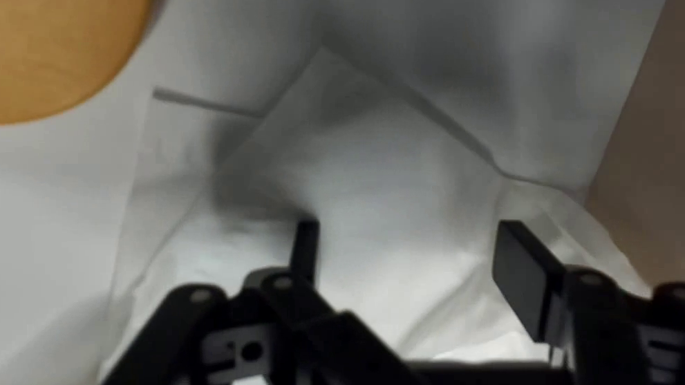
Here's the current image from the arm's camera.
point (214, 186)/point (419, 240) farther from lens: point (419, 240)
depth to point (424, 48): 141 mm
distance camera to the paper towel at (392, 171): 158 mm
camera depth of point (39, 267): 145 mm
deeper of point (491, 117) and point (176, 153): point (491, 117)
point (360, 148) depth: 151 mm
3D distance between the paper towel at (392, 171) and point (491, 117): 35 mm
